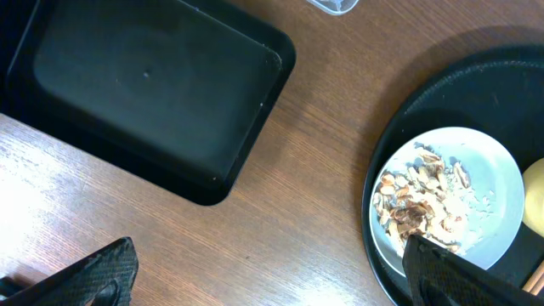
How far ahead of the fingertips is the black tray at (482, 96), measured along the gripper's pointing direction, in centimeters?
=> The black tray at (482, 96): 25.2 cm.
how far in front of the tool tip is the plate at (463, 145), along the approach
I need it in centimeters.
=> Close to 22.4 cm.
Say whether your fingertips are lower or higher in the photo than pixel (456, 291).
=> In the photo, the fingertips appear higher than pixel (456, 291).
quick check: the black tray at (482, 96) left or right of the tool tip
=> From what I can see, right.
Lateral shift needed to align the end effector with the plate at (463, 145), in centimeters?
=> 22.5 cm right, approximately.
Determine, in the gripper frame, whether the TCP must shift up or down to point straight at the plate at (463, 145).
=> Move down.
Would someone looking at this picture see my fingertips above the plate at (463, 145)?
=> No.
